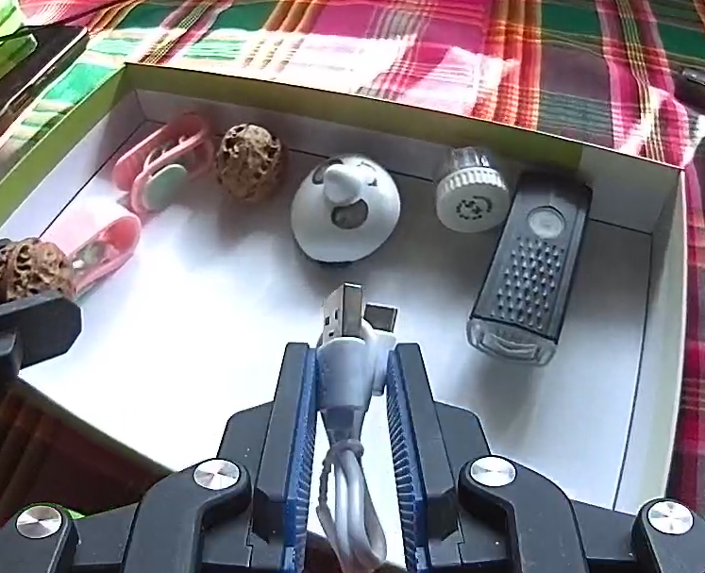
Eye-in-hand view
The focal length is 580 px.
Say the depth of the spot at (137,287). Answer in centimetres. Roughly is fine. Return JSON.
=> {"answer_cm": 21}
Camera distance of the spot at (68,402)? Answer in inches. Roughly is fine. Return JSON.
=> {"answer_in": 7}
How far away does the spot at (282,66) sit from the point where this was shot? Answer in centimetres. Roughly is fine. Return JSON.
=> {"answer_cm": 28}
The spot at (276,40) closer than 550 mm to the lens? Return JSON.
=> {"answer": true}
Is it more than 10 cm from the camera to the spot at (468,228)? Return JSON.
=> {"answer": true}
